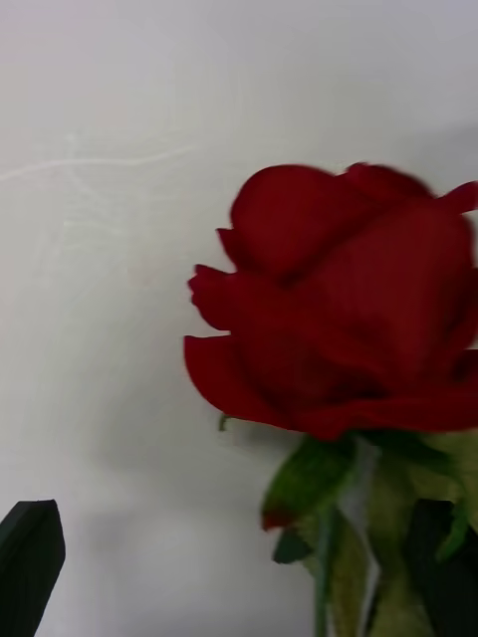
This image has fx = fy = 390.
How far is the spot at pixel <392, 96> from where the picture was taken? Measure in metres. Approximately 0.153 metres.
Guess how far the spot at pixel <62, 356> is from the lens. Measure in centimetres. Approximately 13.6 centimetres.
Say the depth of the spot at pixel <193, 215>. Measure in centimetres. Approximately 14.4 centimetres.
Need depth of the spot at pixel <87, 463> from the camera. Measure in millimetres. Approximately 133 millimetres.
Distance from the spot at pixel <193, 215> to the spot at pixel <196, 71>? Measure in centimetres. Approximately 5.8 centimetres.
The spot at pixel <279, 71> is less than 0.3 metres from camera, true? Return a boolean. True
